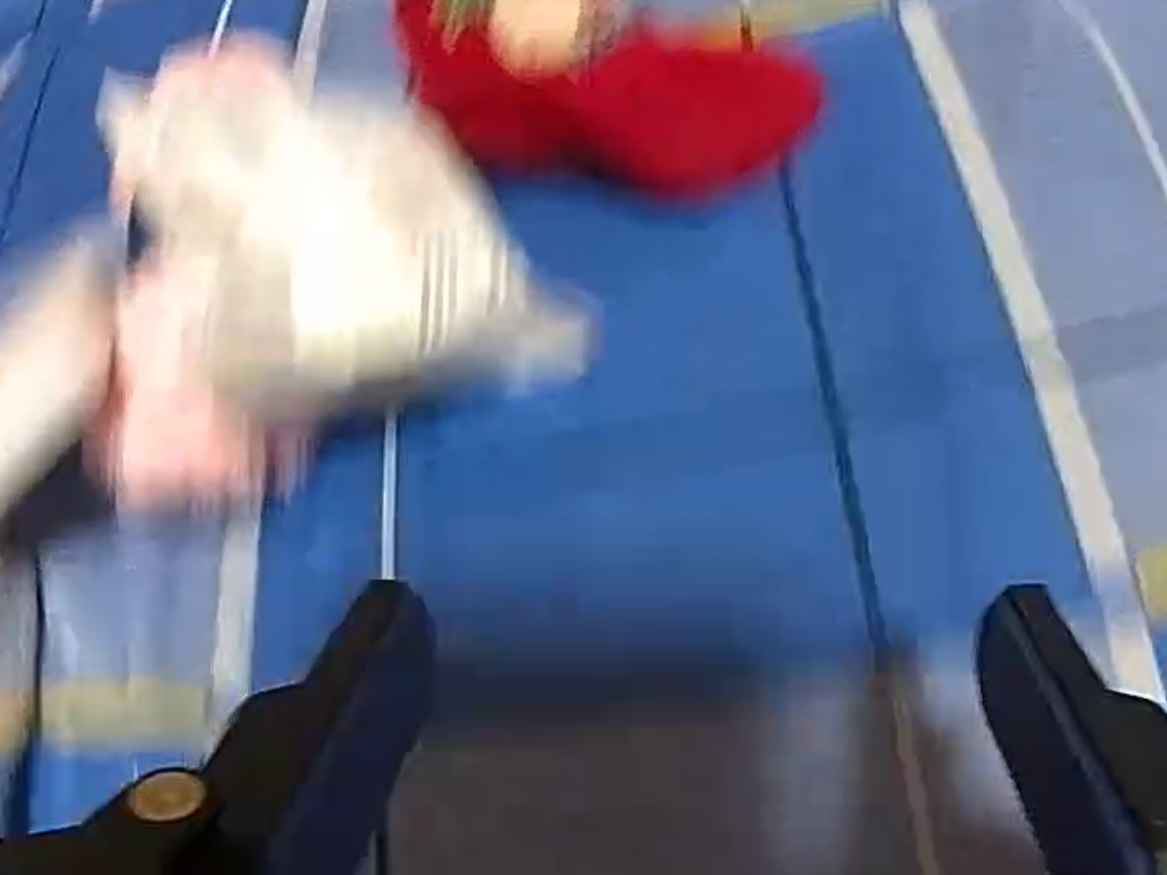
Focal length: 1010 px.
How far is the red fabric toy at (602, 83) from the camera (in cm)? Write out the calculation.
Real size ≈ 9.5 cm
Edge pixels: (400, 49), (818, 121)
Size in the image = √((818 - 400)² + (121 - 49)²) = 424 px
Distance = focal length · real size / size in the image = 1010 · 9.5 / 424 = 22.6 cm
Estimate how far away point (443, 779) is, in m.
0.16
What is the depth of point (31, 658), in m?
0.19
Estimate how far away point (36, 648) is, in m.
0.19
